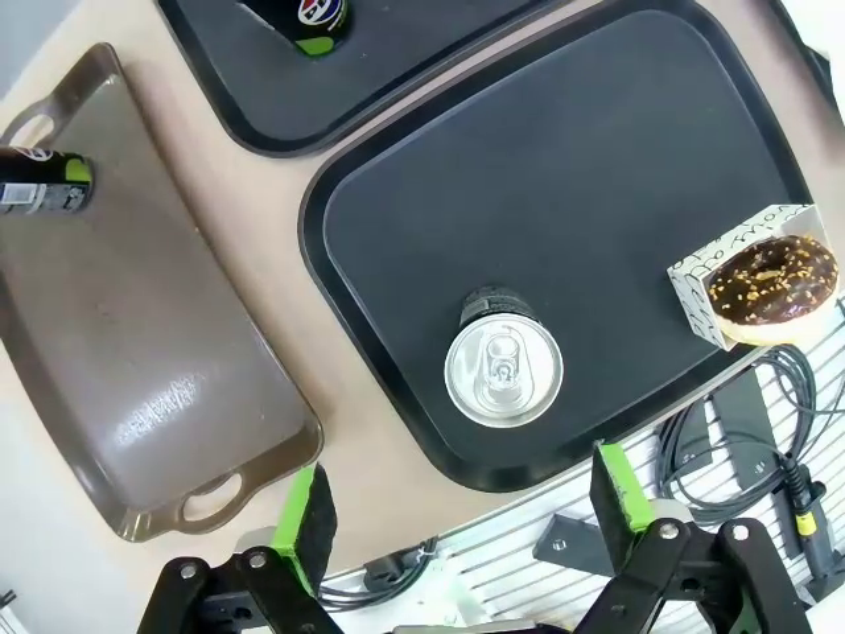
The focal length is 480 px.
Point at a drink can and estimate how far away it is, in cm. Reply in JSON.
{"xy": [503, 373], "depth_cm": 20.2}
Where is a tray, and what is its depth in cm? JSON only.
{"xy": [611, 144], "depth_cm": 28.1}
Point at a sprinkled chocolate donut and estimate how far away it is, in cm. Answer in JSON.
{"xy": [779, 278], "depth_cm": 21.4}
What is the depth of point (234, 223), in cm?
32.3
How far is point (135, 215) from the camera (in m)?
0.329
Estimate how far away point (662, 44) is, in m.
0.260
